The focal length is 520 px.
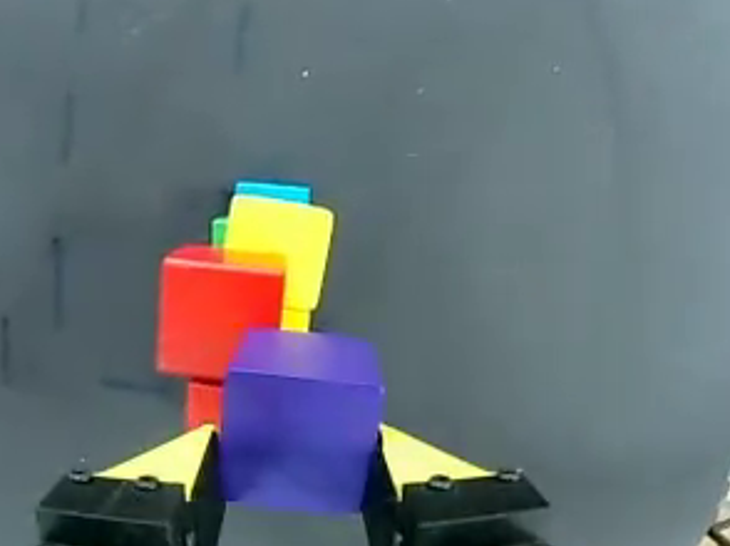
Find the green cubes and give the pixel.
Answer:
(222,232)

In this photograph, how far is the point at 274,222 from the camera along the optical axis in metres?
0.151

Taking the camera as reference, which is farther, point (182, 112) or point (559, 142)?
point (559, 142)

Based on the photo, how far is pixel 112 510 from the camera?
0.066 meters

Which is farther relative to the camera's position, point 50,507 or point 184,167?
point 184,167

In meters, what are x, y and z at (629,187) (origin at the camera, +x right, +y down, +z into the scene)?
(0.148, -0.044, 0.261)

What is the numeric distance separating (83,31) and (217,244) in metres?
0.142

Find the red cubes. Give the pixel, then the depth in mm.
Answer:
(222,311), 122 mm

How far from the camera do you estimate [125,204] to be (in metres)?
0.226

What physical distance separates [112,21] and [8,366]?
189 millimetres

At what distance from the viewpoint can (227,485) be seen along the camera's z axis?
0.317 ft

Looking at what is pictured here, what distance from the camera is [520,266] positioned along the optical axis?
257 millimetres

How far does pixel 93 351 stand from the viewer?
0.768 feet

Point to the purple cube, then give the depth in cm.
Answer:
[299,410], 9.7 cm

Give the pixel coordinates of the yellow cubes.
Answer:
(286, 244)

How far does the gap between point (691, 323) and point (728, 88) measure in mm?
151

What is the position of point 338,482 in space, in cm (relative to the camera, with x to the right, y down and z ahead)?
(-0.4, 4.2, 9.8)

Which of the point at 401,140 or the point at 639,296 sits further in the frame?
the point at 639,296

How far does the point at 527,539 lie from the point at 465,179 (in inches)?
7.72

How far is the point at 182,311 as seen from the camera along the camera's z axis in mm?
121

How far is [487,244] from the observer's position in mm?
253
